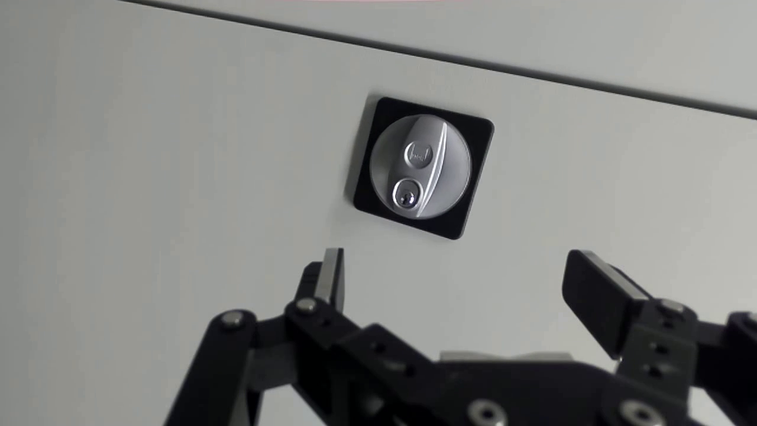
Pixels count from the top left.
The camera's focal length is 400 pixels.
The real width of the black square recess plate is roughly 8.5 centimeters.
